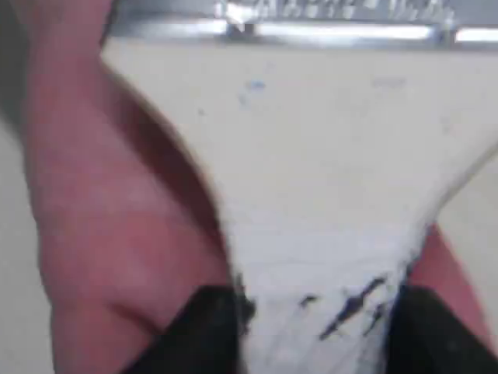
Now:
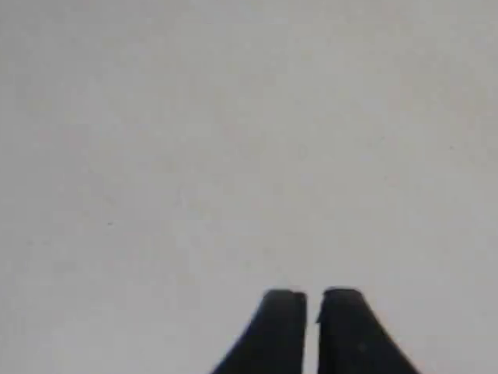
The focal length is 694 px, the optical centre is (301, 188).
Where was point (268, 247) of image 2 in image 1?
out of view
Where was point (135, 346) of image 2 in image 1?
out of view
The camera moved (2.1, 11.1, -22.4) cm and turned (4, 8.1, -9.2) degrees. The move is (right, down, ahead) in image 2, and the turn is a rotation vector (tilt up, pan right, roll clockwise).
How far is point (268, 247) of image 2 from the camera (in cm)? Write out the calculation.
Match in image 1: out of view, so can't triangulate
Depth by eye ≈ 47.6 cm
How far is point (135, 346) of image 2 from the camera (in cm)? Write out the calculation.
Match in image 1: out of view, so can't triangulate
Depth by eye ≈ 41.9 cm
